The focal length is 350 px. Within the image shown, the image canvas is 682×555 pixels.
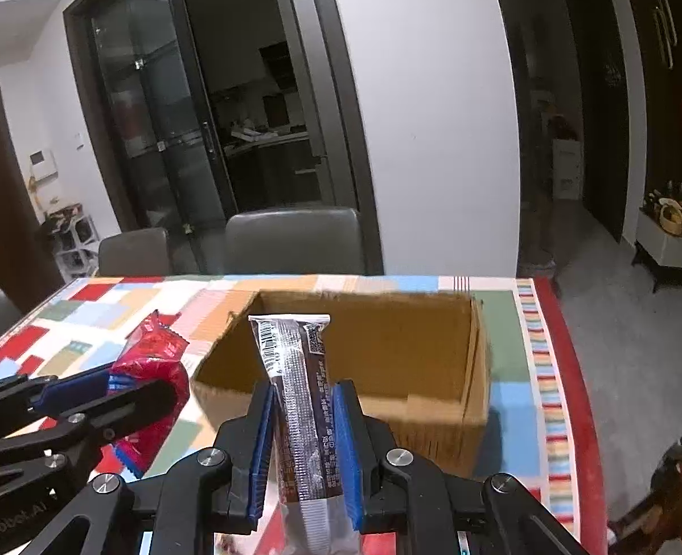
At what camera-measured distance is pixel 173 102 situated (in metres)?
1.487

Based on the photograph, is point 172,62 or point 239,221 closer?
point 239,221

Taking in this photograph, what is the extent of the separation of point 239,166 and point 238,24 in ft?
5.338

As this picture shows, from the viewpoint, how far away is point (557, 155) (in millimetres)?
2702

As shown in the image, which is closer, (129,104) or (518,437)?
(518,437)

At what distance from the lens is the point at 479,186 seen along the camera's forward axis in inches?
49.62

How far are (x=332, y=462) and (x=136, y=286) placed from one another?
931 mm

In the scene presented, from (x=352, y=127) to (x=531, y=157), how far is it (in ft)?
8.107

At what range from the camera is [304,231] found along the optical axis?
2.571 ft

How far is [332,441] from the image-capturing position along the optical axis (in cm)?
10.6

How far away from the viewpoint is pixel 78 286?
96.1 centimetres

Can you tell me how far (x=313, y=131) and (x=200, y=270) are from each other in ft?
3.527

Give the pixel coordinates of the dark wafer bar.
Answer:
(304, 416)

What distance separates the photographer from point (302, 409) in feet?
0.363

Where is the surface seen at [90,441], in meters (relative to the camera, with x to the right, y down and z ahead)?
(-0.082, 0.054, 0.086)

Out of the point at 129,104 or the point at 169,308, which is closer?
the point at 169,308

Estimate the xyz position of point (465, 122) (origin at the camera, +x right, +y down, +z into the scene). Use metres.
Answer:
(0.471, -0.569, 1.153)

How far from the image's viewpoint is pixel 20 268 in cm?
158.9
